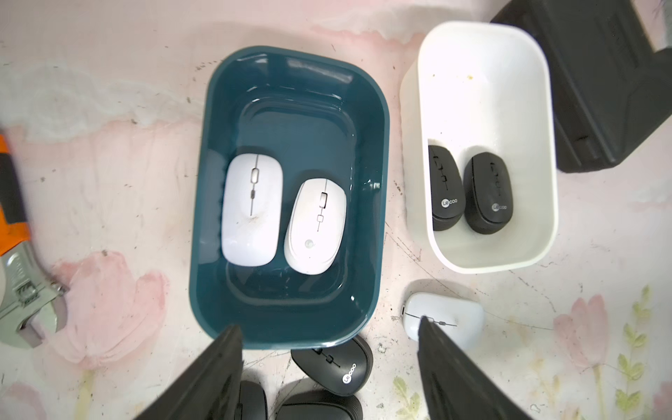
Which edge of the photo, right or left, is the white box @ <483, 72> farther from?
Left

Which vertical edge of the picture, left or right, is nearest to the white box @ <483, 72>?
Right

